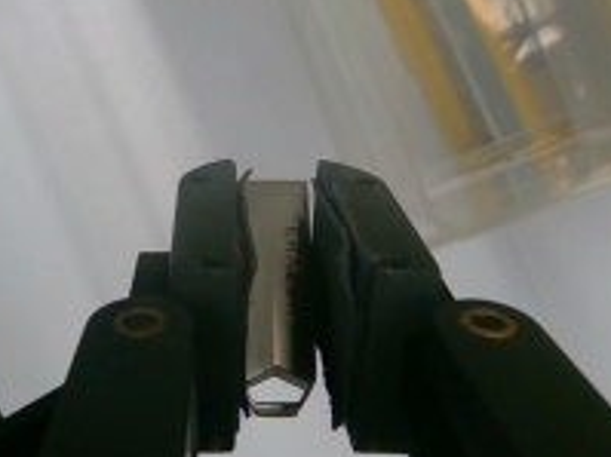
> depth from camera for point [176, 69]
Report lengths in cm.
Roughly 42.1 cm.
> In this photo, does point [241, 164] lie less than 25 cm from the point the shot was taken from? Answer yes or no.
No
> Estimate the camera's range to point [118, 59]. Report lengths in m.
It's 0.417 m away.
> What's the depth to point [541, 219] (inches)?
About 17.4 in.
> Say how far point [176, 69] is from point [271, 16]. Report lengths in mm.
Approximately 70 mm.
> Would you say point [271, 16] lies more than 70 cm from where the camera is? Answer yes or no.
No
